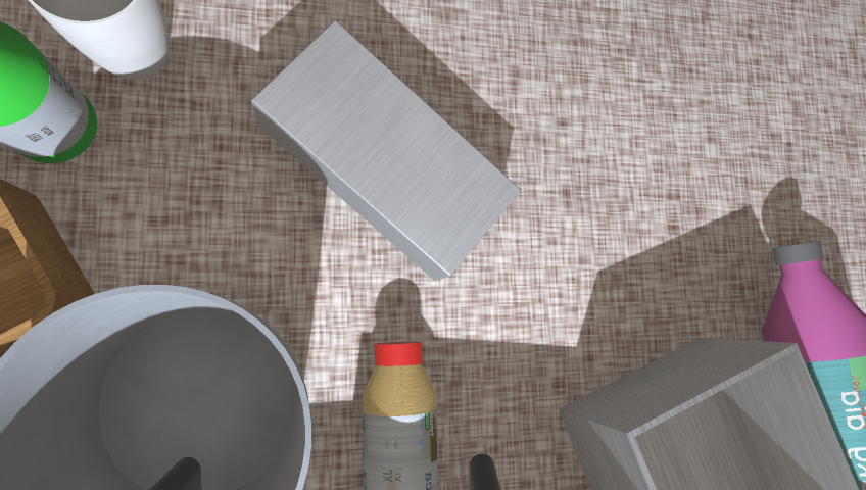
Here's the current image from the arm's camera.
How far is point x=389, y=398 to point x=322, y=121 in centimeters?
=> ~16.9 cm
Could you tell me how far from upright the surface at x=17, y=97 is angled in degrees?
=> ~29°
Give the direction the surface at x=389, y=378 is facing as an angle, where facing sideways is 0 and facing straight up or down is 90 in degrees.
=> ~51°
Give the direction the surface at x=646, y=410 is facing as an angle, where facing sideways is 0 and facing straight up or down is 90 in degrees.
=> ~0°
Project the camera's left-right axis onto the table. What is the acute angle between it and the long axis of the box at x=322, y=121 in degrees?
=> ~40°
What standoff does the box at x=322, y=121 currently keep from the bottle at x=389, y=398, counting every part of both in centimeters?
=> ~4.3 cm
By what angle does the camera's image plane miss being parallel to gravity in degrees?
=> ~75°
